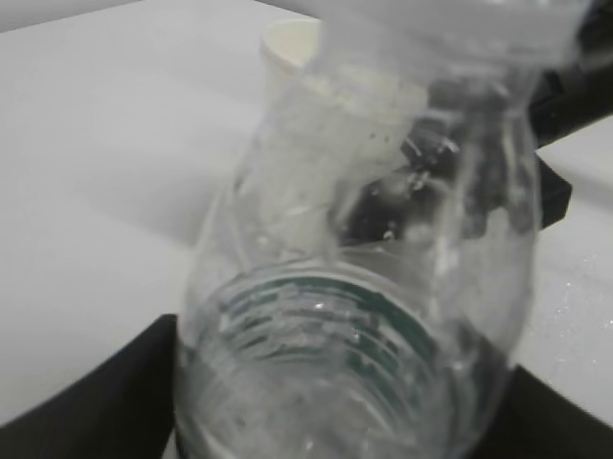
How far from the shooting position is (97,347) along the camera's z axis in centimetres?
17.9

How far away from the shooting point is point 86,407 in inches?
3.00

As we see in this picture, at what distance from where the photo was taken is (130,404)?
0.281ft

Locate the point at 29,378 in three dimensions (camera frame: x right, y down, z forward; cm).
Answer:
(-9.6, 5.5, 16.2)

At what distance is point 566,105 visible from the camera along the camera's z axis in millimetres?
248

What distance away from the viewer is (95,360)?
175 mm

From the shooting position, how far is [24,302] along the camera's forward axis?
185 millimetres

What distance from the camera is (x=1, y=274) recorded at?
0.192m

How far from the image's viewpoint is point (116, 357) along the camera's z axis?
9.3 cm

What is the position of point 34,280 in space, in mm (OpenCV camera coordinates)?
(-113, 26, 195)

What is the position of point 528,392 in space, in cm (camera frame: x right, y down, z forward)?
(3.9, 3.2, 8.5)

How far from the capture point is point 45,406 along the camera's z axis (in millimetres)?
76
